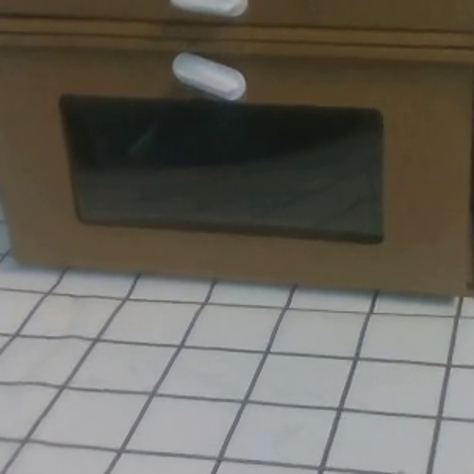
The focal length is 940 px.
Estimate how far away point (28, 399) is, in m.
0.47
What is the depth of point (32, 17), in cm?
48.8
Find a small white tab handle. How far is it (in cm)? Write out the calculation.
Pixel: (210, 77)
Endpoints: (172, 64), (245, 89)
Span in pixels = √((245 − 172)² + (89 − 64)²) = 77 px
True span ≈ 3.9 cm
Depth = focal length × true span ÷ span in pixels = 940 × 3.9 ÷ 77 = 47.6 cm
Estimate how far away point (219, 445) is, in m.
0.44
